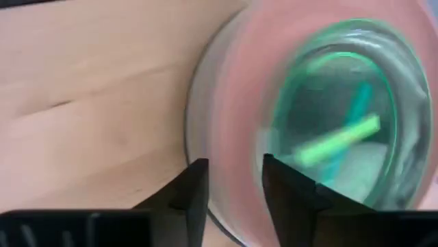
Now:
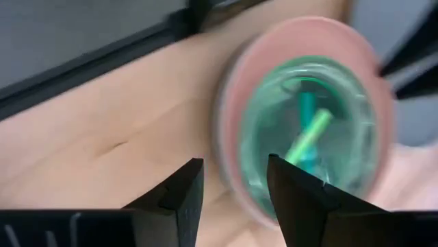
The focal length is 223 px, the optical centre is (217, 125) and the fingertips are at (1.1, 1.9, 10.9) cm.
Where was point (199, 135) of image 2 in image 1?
[178, 108]
